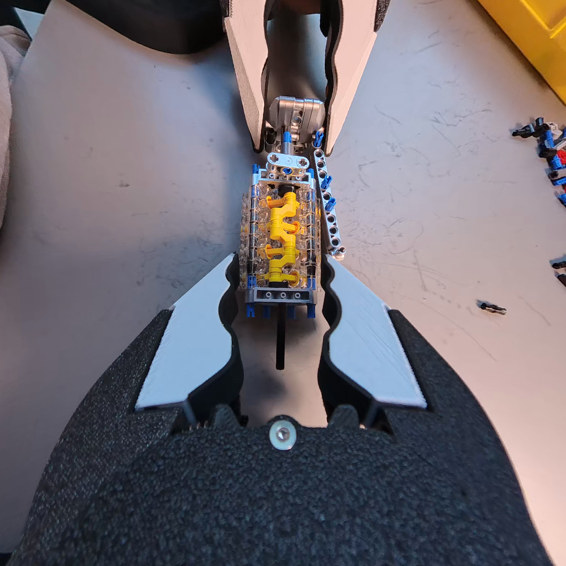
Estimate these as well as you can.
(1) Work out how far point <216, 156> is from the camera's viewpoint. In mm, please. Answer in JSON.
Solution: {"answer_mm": 172}
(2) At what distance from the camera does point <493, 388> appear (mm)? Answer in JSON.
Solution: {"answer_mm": 162}
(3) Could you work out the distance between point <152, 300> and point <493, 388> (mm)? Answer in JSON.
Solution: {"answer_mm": 234}
